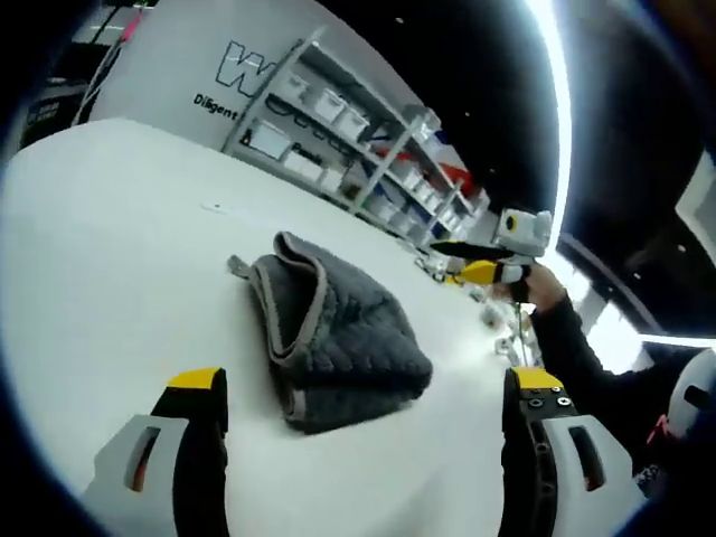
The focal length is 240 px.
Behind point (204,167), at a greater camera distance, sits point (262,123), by one hundred twenty-six centimetres.
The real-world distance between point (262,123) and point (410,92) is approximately two hundred twenty-three centimetres.
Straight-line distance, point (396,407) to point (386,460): seven centimetres.
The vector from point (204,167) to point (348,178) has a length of two hundred seventy-eight centimetres.
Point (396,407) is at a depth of twenty-one centimetres.
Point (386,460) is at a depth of fourteen centimetres.
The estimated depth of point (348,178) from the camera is three hundred eight centimetres.
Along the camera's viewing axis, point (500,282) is thirty-two centimetres out.
